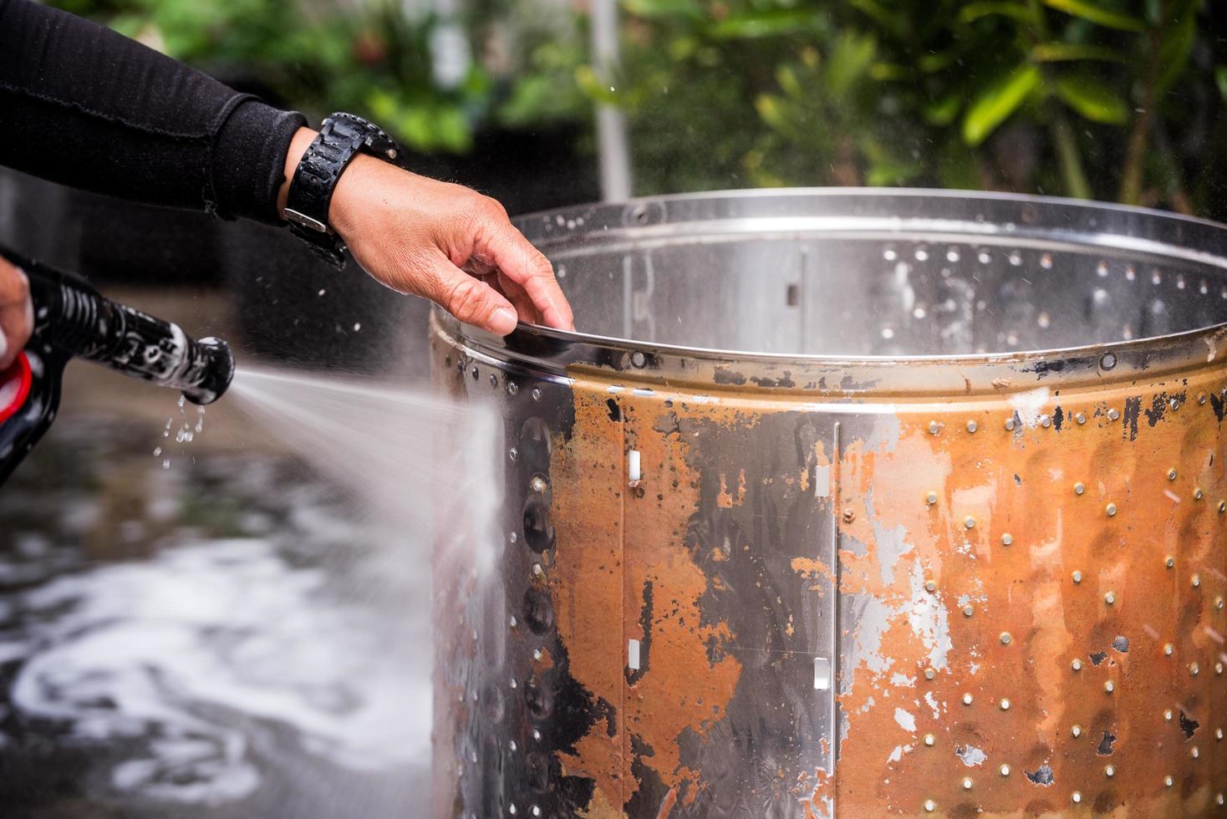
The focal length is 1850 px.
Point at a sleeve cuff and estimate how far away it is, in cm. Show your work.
Pixel: (251, 160)
Edges: (236, 217), (264, 103)
Span in the image = √((264 − 236)² + (217 − 103)²) = 117 px
Real span ≈ 6.7 cm
Distance from the camera = focal length × real span / span in the image = 1850 × 6.7 / 117 = 105.9 cm
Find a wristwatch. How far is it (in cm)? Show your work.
Pixel: (327, 176)
Edges: (303, 241), (358, 117)
Span in the image = √((358 − 303)² + (241 − 117)²) = 136 px
Real span ≈ 7.6 cm
Distance from the camera = focal length × real span / span in the image = 1850 × 7.6 / 136 = 103.4 cm
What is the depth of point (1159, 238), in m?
1.163
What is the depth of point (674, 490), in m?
0.921
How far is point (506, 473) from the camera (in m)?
0.987
